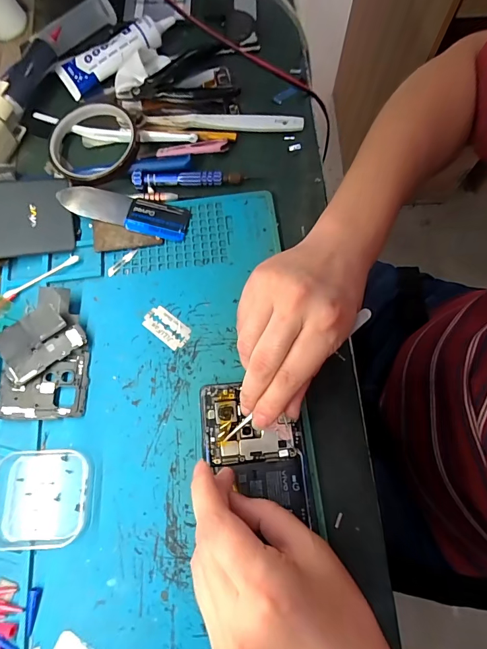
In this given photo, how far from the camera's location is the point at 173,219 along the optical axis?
0.343 meters

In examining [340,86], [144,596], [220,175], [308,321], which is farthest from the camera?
[340,86]

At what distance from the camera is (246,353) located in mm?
245

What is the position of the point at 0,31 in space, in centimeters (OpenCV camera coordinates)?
(-27.9, -33.7, 42.8)

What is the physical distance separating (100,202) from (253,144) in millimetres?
160

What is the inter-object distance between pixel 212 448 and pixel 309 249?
0.162 metres

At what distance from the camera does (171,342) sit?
1.017 feet

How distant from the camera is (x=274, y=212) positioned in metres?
0.344

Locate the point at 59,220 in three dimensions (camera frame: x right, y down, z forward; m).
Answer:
(-0.168, -0.095, 0.338)

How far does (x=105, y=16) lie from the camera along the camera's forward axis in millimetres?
422

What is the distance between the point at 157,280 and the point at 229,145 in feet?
0.512

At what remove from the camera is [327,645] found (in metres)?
0.177

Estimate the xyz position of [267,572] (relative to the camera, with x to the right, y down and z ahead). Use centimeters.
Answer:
(1.2, 12.1, 18.1)

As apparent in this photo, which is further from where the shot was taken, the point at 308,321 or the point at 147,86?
the point at 147,86

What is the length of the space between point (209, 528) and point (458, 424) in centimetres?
31.7

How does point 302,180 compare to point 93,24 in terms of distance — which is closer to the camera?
point 302,180

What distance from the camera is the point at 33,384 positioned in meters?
0.295

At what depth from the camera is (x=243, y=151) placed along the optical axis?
367 millimetres

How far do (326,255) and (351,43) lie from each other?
100.9cm

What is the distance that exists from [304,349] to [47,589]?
0.243m

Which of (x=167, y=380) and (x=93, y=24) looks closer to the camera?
(x=167, y=380)

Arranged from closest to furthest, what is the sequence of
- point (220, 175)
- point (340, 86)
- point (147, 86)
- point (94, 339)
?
1. point (94, 339)
2. point (220, 175)
3. point (147, 86)
4. point (340, 86)

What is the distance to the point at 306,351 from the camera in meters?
0.227
